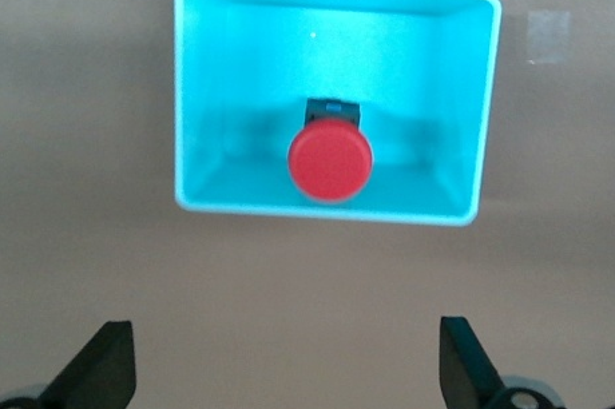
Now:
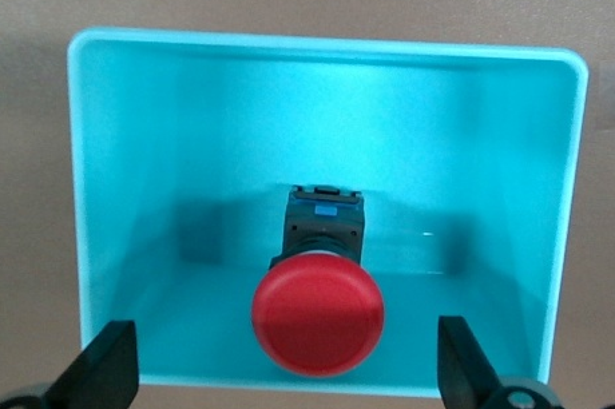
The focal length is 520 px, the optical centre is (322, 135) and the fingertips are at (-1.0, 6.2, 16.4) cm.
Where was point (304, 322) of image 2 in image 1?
[321, 165]
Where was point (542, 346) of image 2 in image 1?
[473, 184]
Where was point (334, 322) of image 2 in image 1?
[340, 165]
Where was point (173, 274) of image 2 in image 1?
[225, 158]
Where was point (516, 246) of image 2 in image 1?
[461, 132]
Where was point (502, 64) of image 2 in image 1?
[451, 7]
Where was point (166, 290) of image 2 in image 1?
[222, 166]
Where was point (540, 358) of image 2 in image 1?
[472, 193]
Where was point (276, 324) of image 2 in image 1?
[303, 166]
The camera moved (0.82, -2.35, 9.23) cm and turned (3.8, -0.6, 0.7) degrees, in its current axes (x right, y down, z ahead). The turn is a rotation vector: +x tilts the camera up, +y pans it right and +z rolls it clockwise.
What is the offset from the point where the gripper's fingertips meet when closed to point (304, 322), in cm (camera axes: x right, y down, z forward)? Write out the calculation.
Same point in image 1: (321, 165)
Lens distortion: small
With the camera's turn undone = (321, 165) rotated by (-3.8, 0.6, -0.7) degrees = (327, 200)
Parallax in y = 200 - 322 = -122 px
Pixels from centre = 200 - 135 = 65 px
Depth = (focal length × move down - pixels from centre × move ahead) / parallax = (520 × (-2.35) - 65 × 9.23) / (-122) = (-1222 - 599.95) / (-122) = -1821.95 / (-122) = 14.9 cm
Right of the camera = (x - centre x) × depth / focal length = (304 - 322) × 14.9 / 520 = -0.5 cm
Down from the camera = (y - centre y) × depth / focal length = (322 - 135) × 14.9 / 520 = 5.4 cm
Offset = (right, down, depth) - fingertips = (-0.5, 5.4, 14.9) - (-1.0, 6.2, 16.4) = (0.5, -0.8, -1.5) cm
If I closed now, would that point be between the fingertips? yes
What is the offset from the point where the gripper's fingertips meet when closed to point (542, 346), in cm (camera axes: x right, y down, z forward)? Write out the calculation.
Same point in image 1: (473, 184)
Lens distortion: small
With the camera's turn undone = (473, 184) rotated by (-3.8, 0.6, -0.7) degrees = (481, 217)
Parallax in y = 217 - 346 = -129 px
Pixels from centre = 217 - 135 = 82 px
Depth = (focal length × move down - pixels from centre × move ahead) / parallax = (520 × (-2.35) - 82 × 9.23) / (-129) = (-1222 - 756.86) / (-129) = -1978.86 / (-129) = 15.3 cm
Right of the camera = (x - centre x) × depth / focal length = (542 - 322) × 15.3 / 520 = 6.5 cm
Down from the camera = (y - centre y) × depth / focal length = (346 - 135) × 15.3 / 520 = 6.2 cm
Offset = (right, down, depth) - fingertips = (6.5, 6.2, 15.3) - (-1.0, 6.2, 16.4) = (7.5, 0.0, -1.1) cm
If I closed now, would that point be between the fingertips? no
